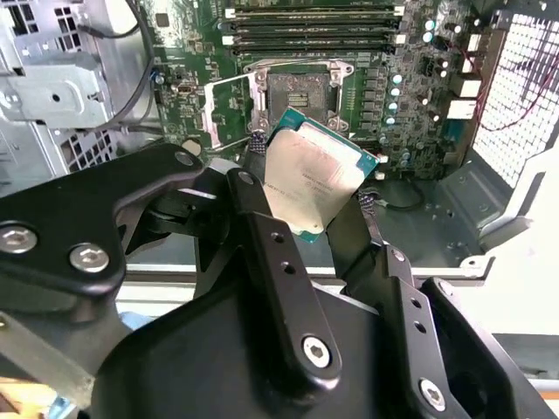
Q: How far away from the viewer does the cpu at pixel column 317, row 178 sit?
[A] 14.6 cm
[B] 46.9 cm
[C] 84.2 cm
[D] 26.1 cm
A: A
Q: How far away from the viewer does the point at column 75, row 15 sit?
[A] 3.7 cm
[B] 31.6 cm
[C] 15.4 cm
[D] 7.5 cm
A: B
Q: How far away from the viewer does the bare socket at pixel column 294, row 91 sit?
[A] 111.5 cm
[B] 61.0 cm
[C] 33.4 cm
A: C
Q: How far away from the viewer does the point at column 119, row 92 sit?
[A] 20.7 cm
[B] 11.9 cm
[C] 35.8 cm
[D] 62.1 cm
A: C
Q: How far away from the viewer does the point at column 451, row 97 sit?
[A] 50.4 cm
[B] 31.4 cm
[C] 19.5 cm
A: B
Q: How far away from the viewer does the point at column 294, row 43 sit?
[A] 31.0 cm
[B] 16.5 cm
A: A
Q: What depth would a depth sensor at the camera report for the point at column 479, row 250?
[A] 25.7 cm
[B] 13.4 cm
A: A
